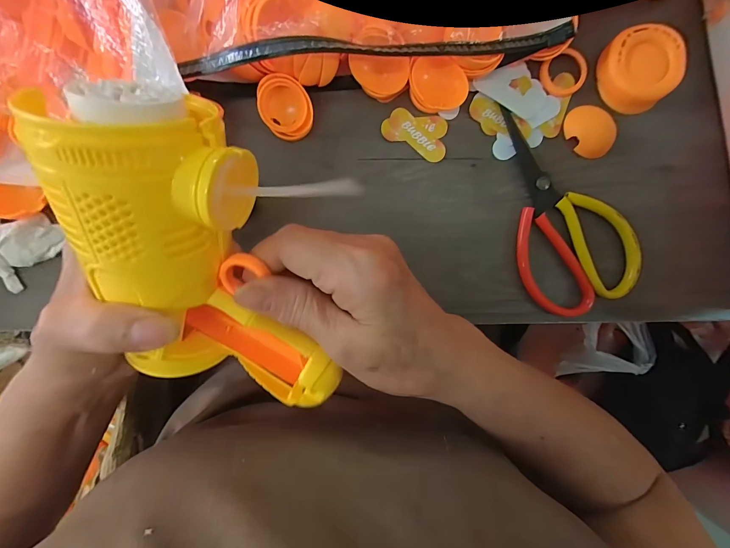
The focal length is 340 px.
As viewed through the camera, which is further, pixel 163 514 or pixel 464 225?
pixel 464 225

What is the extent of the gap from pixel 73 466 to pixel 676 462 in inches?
28.08

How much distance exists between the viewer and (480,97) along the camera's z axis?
0.868ft

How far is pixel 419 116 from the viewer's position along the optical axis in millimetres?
266

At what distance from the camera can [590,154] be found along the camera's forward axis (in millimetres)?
267

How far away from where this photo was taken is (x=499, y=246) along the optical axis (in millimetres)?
269

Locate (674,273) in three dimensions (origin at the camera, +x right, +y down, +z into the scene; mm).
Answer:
(256, -1, 278)

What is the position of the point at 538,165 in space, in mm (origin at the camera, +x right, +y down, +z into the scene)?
(136, -85, 263)

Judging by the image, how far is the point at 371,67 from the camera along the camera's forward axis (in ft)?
0.814

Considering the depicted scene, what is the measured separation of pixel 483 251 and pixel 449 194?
0.053 metres

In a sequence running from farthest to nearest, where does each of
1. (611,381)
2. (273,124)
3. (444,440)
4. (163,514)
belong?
(611,381) → (273,124) → (444,440) → (163,514)

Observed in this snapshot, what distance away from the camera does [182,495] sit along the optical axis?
148 millimetres

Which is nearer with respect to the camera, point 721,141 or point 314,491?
point 314,491

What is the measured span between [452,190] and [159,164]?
0.689ft

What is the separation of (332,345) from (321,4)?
226 mm

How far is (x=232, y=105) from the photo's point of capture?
0.856 feet

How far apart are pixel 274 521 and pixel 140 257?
120mm

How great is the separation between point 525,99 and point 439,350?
0.748 ft

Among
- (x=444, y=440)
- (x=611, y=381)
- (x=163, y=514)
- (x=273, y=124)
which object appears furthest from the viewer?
(x=611, y=381)

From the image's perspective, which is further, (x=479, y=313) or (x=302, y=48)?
(x=479, y=313)

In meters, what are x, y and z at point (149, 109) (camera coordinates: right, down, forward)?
(-0.072, -0.055, 0.112)

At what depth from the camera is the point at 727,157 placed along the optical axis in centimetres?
26.8

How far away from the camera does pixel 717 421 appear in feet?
1.434
